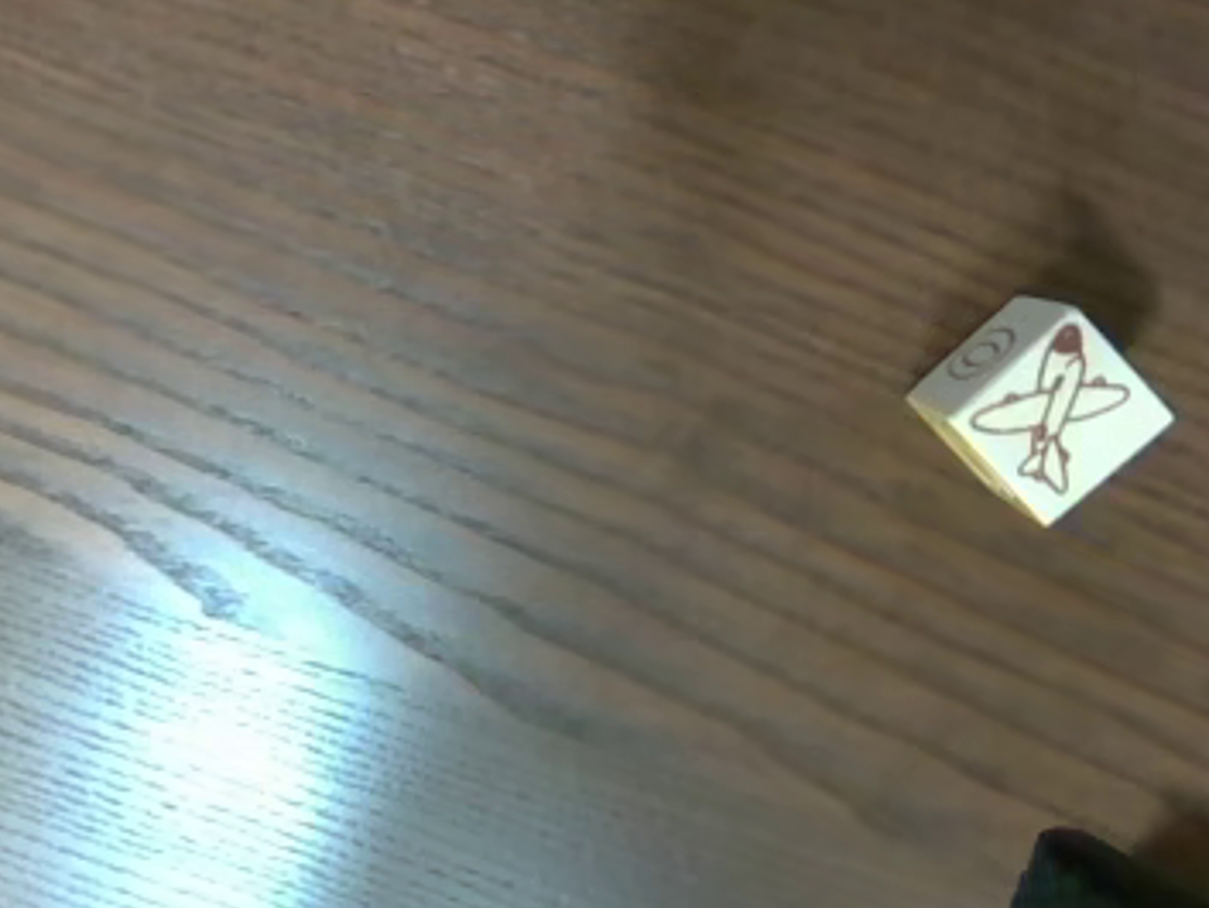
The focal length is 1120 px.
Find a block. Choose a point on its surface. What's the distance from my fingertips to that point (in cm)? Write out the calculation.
Where the fingertips would meet: at (477, 884), depth ≈ 9.5 cm
Block: at (1039, 402), depth ≈ 20.5 cm
Ahead = object depth − fingertip depth = 20.5 − 9.5 = 11.0 cm
Right of the fingertips ≈ 10.3 cm
Down from the fingertips ≈ -5.0 cm
Distance = √(ahead² + right² + down²) = √(11.0² + 10.3² + (-5.0)²) = 15.9 cm
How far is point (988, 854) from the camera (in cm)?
25.8
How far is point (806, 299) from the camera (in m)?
0.234
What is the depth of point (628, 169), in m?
0.231
